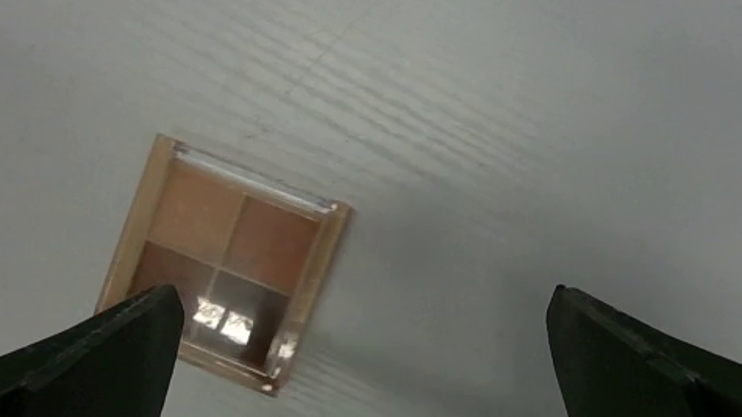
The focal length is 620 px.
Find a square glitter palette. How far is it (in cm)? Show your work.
Position in the image: (246, 244)
Endpoints: (124, 230), (313, 301)
Size in pixels = √((313 − 124)² + (301 − 230)²) = 202 px
Actual size ≈ 6.7 cm
Distance = focal length × actual size / size in pixels = 620 × 6.7 / 202 = 20.6 cm
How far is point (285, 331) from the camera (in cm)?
20.0
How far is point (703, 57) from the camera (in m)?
0.191
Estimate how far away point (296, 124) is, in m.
0.203
